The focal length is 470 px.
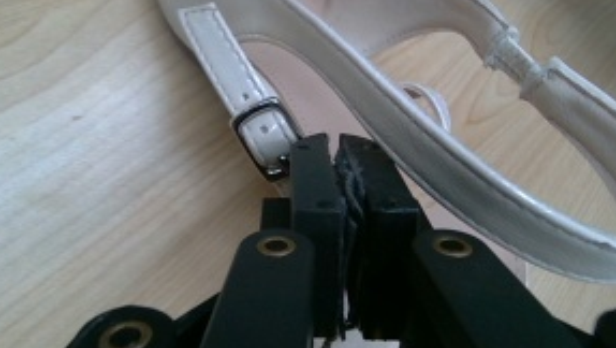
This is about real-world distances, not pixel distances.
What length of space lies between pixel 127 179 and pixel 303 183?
3.26 inches

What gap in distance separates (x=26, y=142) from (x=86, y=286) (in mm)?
48

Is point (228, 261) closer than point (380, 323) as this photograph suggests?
No

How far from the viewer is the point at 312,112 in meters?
0.190

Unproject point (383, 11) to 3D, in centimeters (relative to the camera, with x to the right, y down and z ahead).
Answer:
(2.8, -6.2, 17.8)

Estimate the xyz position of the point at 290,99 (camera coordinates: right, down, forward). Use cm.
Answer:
(-0.7, -3.0, 18.8)

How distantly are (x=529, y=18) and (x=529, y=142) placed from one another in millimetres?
83

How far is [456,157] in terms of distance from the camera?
9.5 cm

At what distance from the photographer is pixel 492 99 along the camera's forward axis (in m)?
0.243

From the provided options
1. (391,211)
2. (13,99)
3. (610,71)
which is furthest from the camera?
(610,71)

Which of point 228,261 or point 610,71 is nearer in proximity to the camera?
point 228,261

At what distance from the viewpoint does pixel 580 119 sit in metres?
0.117

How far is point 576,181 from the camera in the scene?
0.838 feet

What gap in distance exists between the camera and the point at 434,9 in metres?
0.162

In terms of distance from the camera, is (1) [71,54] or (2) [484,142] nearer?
(1) [71,54]

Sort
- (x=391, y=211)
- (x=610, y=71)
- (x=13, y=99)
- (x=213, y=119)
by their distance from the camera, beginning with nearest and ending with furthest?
(x=391, y=211) → (x=13, y=99) → (x=213, y=119) → (x=610, y=71)

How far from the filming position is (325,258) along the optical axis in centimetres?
8.3

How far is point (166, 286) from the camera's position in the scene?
0.482ft

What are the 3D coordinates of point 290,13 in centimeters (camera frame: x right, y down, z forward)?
(-0.5, -4.1, 12.0)

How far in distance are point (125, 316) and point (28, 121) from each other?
0.353 ft

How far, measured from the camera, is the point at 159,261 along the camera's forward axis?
148mm

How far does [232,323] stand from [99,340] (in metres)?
0.017

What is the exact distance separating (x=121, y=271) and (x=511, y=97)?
0.690 feet
